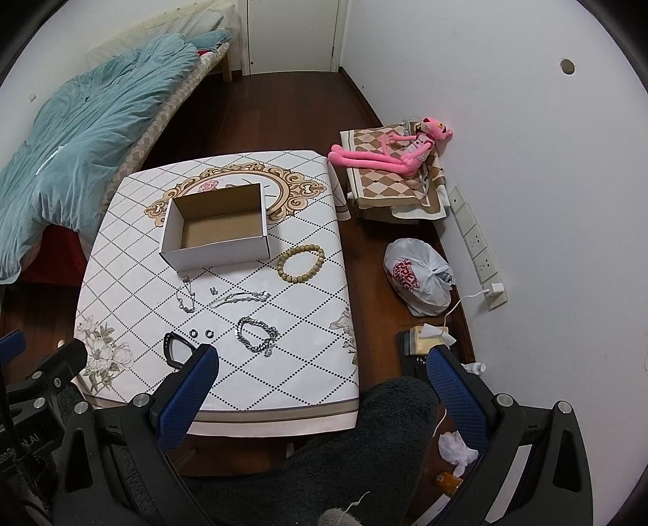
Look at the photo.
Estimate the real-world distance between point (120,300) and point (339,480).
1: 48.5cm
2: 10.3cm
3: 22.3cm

1

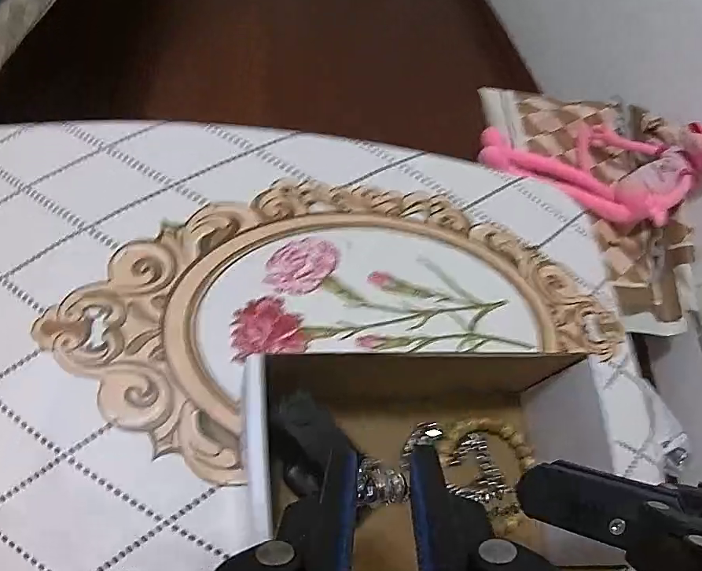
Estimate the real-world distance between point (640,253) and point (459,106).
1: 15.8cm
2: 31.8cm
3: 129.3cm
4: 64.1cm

4

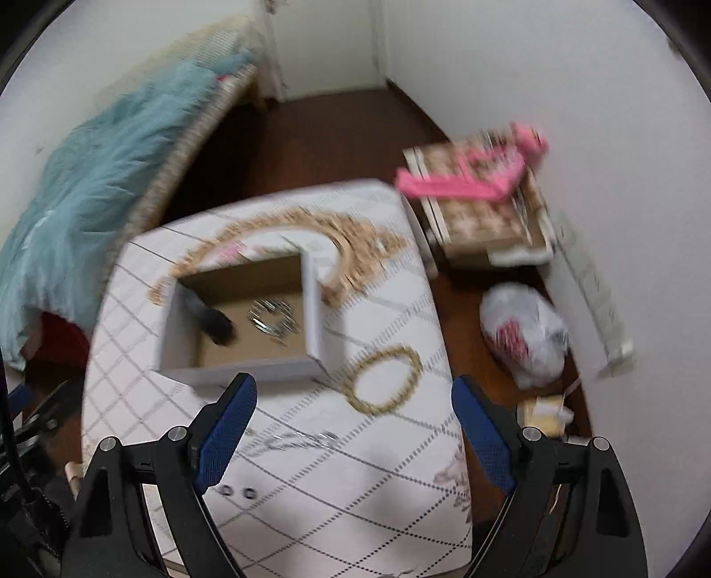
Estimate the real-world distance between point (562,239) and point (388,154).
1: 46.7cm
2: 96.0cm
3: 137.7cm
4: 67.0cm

2

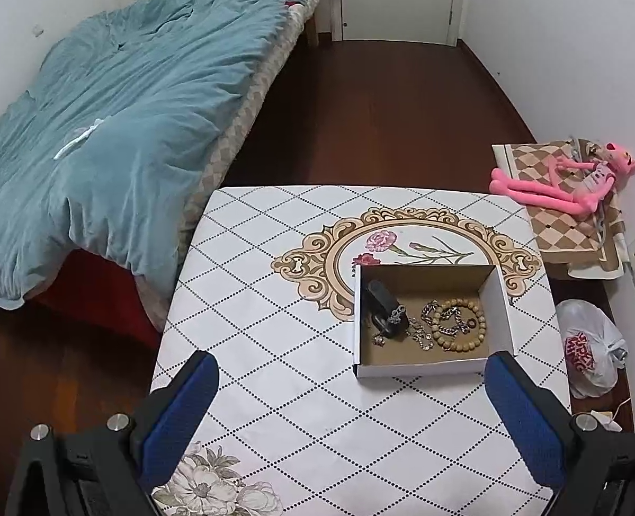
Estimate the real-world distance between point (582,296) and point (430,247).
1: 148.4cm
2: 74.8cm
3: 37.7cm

2

